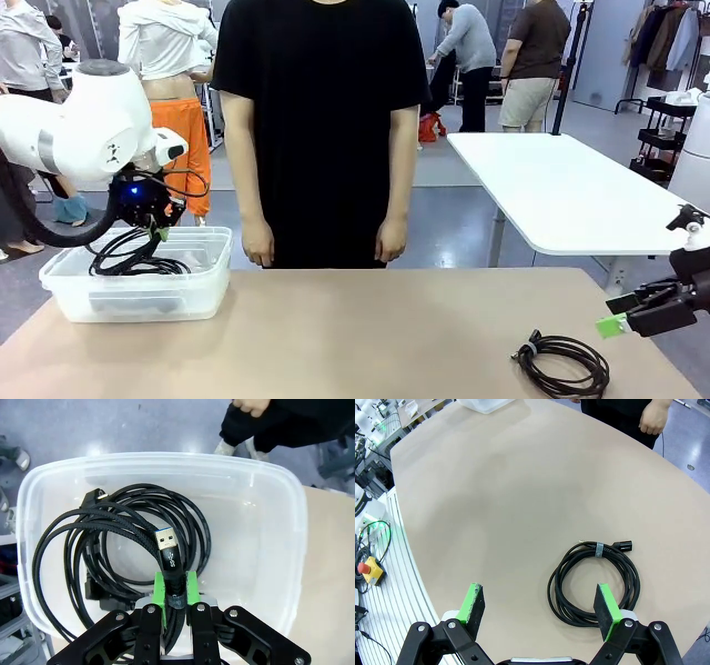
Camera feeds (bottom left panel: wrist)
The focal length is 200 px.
camera depth of the bin @ x=266, y=526 (millimeters) = 249
pixel x=128, y=625 distance to camera (millimeters) = 95
closer one (pixel x=73, y=459, pixel x=122, y=437) = pixel x=73, y=459
pixel x=135, y=508 depth (millimeters) = 256
the bin @ x=266, y=526 / pixel x=18, y=599 distance (millimeters) = 1612
distance camera to pixel x=74, y=428 (millimeters) = 1215
